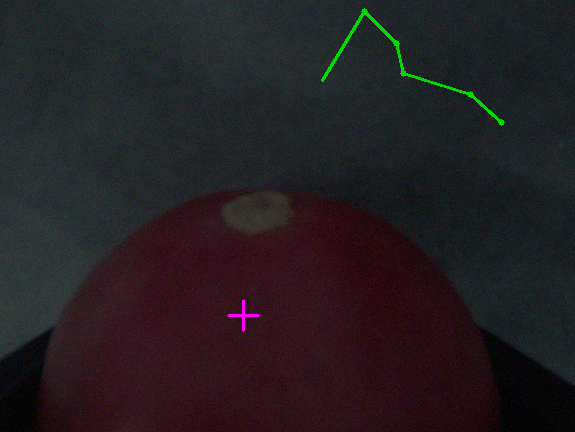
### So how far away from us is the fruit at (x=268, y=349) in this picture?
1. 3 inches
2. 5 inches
1.

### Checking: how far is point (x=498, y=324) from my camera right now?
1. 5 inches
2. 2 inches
1.

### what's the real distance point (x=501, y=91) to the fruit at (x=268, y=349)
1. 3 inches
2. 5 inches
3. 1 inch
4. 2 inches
1.

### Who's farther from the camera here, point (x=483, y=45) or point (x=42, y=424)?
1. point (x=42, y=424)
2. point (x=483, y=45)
2.

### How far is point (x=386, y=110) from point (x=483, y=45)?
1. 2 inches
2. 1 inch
2.

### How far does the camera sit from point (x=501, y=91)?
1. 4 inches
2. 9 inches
1.

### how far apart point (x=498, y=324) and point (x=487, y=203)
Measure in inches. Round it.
1 inch

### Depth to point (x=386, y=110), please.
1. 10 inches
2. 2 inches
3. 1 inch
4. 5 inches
4.

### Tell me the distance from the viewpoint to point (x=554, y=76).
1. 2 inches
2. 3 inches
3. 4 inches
3.

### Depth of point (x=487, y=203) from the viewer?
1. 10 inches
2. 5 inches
2.

